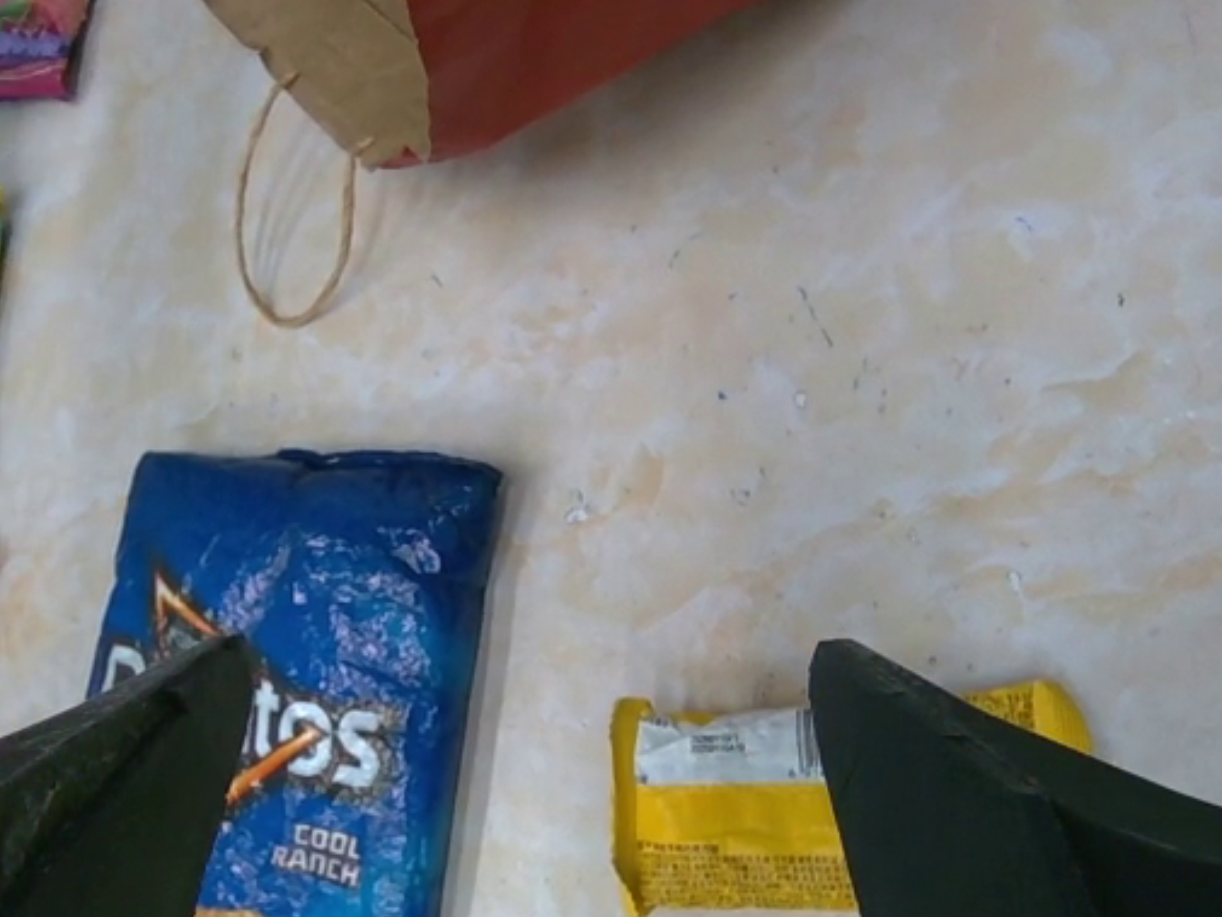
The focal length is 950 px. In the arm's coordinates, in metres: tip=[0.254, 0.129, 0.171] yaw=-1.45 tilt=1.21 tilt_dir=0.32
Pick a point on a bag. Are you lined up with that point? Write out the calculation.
Bag: pixel (535, 30)
Where the gripper would land if lowered straight down: (758, 719)
Gap right in the picture: about -0.021 m
Gap up in the picture: about 0.164 m
Picture right, in the arm's axes = (cos(yaw), sin(yaw)) = (cos(-1.45), sin(-1.45)) = (0.121, -0.993)
Picture up, in the arm's axes = (-sin(yaw), cos(yaw)) = (0.993, 0.121)
Move = gap right * picture right + gap up * picture up = -0.021 * (0.121, -0.993) + 0.164 * (0.993, 0.121) = (0.160, 0.041) m
Goal = tip + move = (0.254, 0.129) + (0.160, 0.041) = (0.414, 0.170) m
Length of the move = sqrt(0.160^2 + 0.041^2) = 0.165 m
Lined up (within 0.02 m)? 0.165 >= 0.02, so no
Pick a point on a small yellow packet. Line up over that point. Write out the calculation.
Small yellow packet: pixel (724, 811)
Where the gripper would land if lowered straight down: (758, 719)
Gap right in the picture: about -0.011 m
Gap up in the picture: about -0.025 m
Picture right, in the arm's axes = (cos(yaw), sin(yaw)) = (cos(-1.45), sin(-1.45)) = (0.121, -0.993)
Picture up, in the arm's axes = (-sin(yaw), cos(yaw)) = (0.993, 0.121)
Move = gap right * picture right + gap up * picture up = -0.011 * (0.121, -0.993) + (-0.025) * (0.993, 0.121) = (-0.026, 0.008) m
Goal = tip + move = (0.254, 0.129) + (-0.026, 0.008) = (0.228, 0.137) m
Length of the move = sqrt((-0.026)^2 + 0.008^2) = 0.027 m
Already lined up (within 0.02 m)? 0.027 >= 0.02, so no
